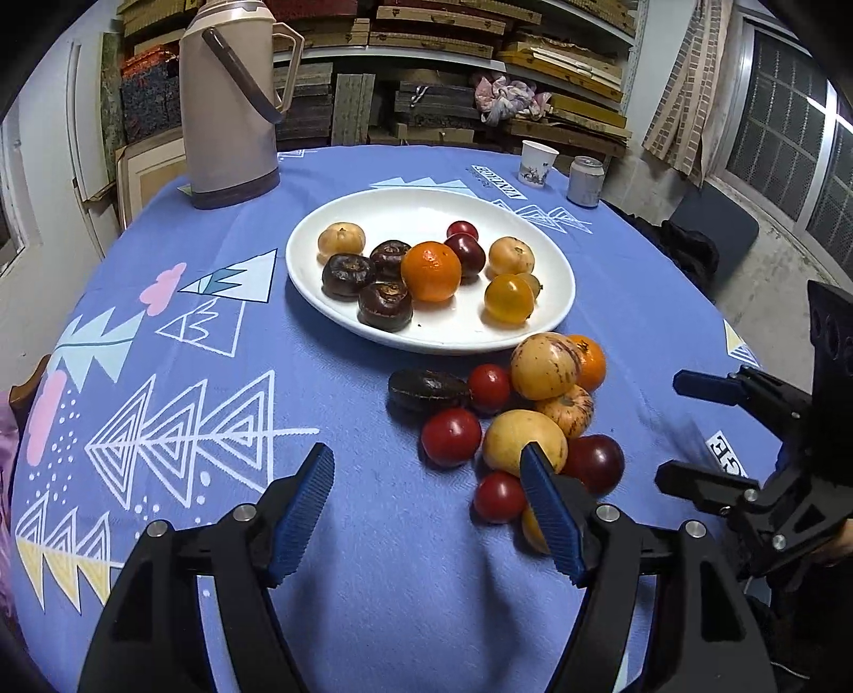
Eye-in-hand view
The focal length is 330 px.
Input: Can you estimate how wide the large pebbly orange at (431, 268) actually is?
Output: 1.7 inches
Input: Please tell me whether the paper cup at (537, 157) or the white plate at (410, 215) is farther from the camera.
Output: the paper cup
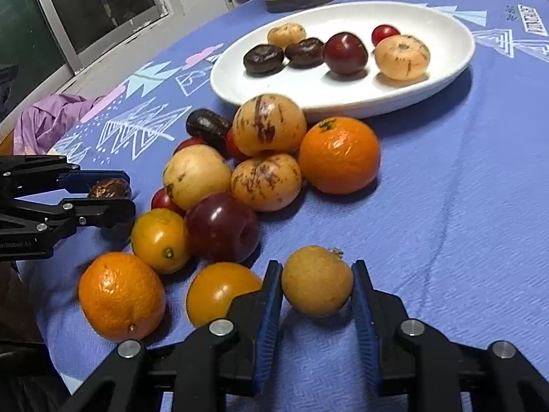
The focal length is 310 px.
Input: Can you estimate how wide the small orange citrus at (340, 151) actually is?
Output: 1.8 inches
Input: Please tell me whether the white plate at (235, 84) or the small orange citrus at (340, 151) is farther from the camera.
Output: the white plate
